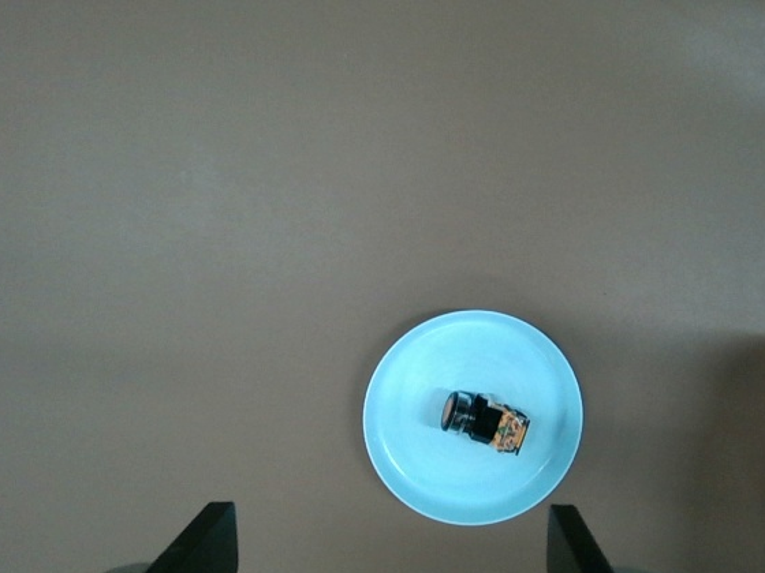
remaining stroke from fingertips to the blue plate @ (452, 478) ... 11.7in.
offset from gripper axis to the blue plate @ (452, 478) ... Right by 1.3in, down by 3.6in.
